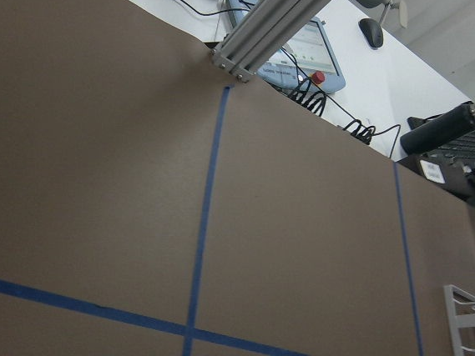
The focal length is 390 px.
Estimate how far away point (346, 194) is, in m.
0.645
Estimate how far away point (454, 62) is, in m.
2.143
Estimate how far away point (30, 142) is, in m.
0.387
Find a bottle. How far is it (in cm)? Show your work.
Pixel: (464, 118)
Opposite edges: (441, 114), (453, 138)
Size in pixels = √((453 − 441)² + (138 − 114)²) = 27 px
Real size ≈ 6.6 cm
Depth = focal length × real size ÷ size in pixels = 390 × 6.6 ÷ 27 = 95.3 cm
